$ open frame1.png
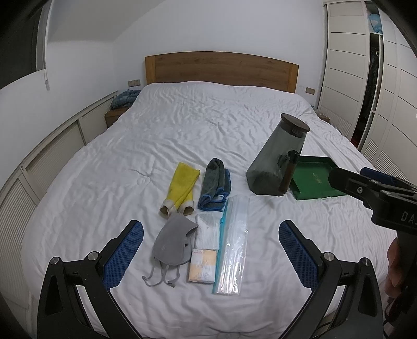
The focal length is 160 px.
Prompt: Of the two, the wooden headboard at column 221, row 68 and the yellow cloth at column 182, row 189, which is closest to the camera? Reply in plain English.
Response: The yellow cloth is nearer the lens.

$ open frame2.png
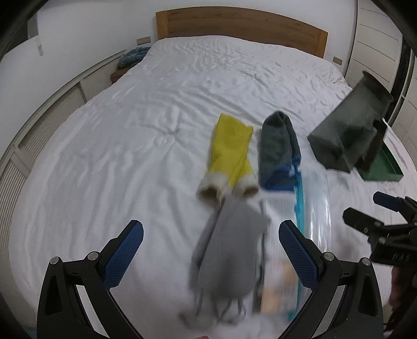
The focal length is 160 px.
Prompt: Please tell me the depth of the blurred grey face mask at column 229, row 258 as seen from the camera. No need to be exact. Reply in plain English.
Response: It's roughly 15 cm from the lens.

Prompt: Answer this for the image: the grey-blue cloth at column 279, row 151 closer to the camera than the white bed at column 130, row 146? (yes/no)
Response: Yes.

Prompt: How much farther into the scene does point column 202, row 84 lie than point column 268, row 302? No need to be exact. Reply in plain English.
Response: Roughly 32 cm farther from the camera.

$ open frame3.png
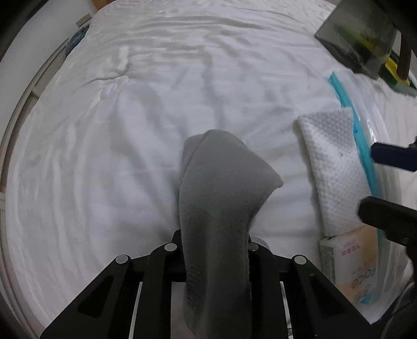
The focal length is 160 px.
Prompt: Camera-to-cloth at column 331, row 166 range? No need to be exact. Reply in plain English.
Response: Roughly 10 cm.

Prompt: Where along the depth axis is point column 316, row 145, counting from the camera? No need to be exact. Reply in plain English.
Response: 10 cm, roughly.

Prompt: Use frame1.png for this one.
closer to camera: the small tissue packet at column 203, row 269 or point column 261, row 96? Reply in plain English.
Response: Pretty sure it's the small tissue packet at column 203, row 269.

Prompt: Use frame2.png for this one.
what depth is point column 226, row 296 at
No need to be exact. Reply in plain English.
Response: About 14 cm from the camera.

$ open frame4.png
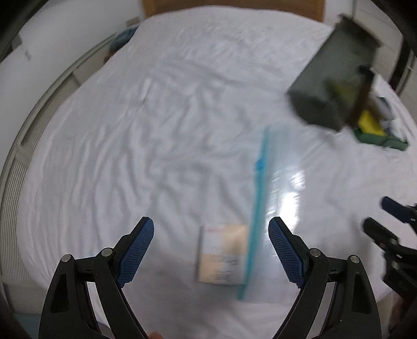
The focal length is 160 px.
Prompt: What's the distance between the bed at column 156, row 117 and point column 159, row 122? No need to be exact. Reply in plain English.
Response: Roughly 2 cm.

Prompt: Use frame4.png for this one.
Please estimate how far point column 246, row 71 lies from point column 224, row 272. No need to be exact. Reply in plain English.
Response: I get 38 cm.

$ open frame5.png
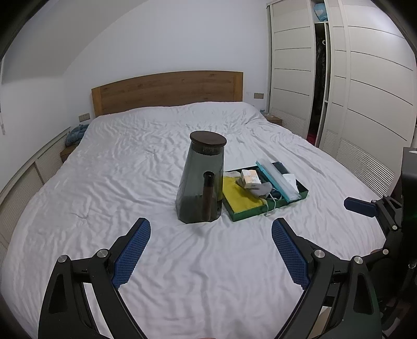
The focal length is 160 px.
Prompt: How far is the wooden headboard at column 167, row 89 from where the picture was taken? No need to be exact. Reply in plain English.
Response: It's roughly 148 cm from the lens.

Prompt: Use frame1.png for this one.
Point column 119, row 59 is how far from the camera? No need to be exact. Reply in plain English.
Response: It's about 126 cm away.

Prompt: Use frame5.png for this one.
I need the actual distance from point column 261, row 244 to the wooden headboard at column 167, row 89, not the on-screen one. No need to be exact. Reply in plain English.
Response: Estimated: 168 cm.

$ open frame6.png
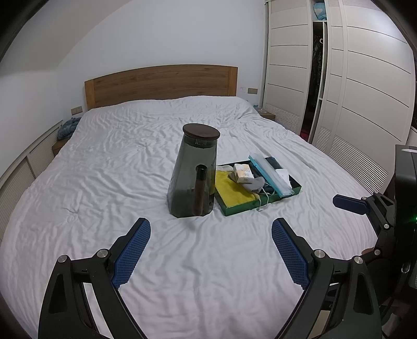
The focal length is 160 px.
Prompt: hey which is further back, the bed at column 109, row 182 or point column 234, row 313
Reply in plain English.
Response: the bed at column 109, row 182

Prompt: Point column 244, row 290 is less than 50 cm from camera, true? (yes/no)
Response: Yes.

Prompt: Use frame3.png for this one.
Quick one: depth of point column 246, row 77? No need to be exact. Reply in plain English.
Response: Its depth is about 12 cm.

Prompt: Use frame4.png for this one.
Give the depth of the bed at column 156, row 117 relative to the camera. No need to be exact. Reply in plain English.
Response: About 26 cm from the camera.

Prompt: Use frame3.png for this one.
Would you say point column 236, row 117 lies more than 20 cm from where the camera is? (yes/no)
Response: No.

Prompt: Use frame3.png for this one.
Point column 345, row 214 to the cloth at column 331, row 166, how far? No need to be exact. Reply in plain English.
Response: I get 4 cm.

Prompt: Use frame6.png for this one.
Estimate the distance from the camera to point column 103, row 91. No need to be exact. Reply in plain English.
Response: 124 cm from the camera.

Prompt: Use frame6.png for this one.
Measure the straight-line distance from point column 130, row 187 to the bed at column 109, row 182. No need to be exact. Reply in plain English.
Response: 10 cm

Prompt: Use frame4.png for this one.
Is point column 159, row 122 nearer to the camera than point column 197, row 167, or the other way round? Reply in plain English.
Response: It looks like point column 197, row 167 is nearer.

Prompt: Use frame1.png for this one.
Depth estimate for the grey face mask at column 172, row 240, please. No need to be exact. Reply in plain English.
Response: Approximately 30 cm.

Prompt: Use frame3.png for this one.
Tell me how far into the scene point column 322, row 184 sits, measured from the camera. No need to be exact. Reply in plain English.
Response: Approximately 10 cm.

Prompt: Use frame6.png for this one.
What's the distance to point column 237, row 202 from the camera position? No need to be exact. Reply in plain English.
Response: I'd say 44 cm.

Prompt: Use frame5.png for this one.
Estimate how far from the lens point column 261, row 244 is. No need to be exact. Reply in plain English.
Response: Point column 261, row 244 sits about 35 cm away.

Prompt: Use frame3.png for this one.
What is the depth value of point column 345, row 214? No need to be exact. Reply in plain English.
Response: Depth: 8 cm.

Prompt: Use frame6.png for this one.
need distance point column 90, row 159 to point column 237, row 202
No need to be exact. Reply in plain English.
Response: ~69 cm

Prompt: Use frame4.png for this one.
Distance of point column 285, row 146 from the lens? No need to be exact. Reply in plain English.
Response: Roughly 21 cm.

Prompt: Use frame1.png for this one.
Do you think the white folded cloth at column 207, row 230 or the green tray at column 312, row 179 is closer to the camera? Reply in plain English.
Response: It looks like the white folded cloth is nearer.

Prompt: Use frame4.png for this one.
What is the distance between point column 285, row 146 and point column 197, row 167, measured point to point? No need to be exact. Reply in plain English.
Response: ~13 cm

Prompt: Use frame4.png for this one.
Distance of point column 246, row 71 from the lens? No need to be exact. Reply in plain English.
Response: That's 30 cm.

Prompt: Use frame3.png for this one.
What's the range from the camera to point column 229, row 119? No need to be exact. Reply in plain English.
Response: 12 cm or so.

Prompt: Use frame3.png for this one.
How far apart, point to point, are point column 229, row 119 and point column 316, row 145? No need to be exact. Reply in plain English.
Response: Just about 7 cm.

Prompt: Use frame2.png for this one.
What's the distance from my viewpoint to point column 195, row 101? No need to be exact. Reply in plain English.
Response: It's 38 cm away.

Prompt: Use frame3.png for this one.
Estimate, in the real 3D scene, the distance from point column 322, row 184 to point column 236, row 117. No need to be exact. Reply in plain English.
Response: roughly 8 cm

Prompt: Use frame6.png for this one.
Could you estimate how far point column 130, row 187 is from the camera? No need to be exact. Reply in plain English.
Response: It's roughly 48 cm from the lens.

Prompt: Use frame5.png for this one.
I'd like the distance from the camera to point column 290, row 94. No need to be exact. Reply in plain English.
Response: 156 cm from the camera.

